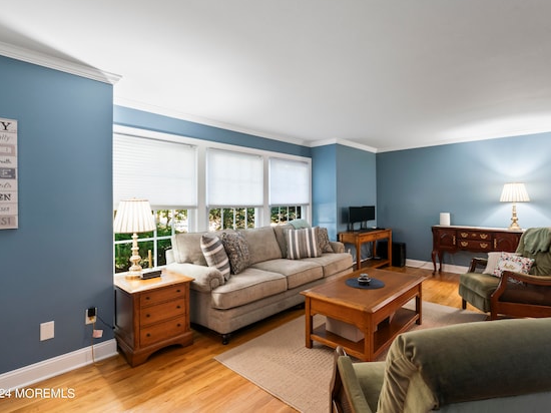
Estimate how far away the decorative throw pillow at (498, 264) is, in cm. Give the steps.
Edge pixels: (483, 273), (516, 254)
Physical size ≈ 44.8 cm
Size in the image = √((516 - 483)² + (273 - 254)²) = 38 px
Focal length ≈ 290 px
Depth = focal length · physical size / size in the image = 290 · 44.8 / 38 = 341.9 cm
